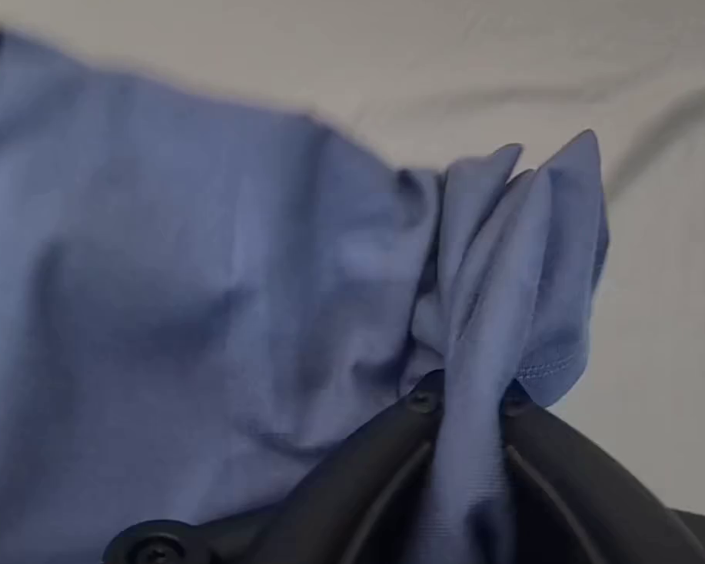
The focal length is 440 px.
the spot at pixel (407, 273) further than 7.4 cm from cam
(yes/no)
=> yes
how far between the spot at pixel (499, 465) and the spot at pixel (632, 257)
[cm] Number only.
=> 14.3
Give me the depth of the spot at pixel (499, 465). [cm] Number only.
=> 8.4
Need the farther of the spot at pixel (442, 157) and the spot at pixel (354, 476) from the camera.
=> spot at pixel (442, 157)
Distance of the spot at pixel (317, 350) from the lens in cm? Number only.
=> 14.6
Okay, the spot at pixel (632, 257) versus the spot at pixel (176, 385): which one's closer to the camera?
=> spot at pixel (176, 385)
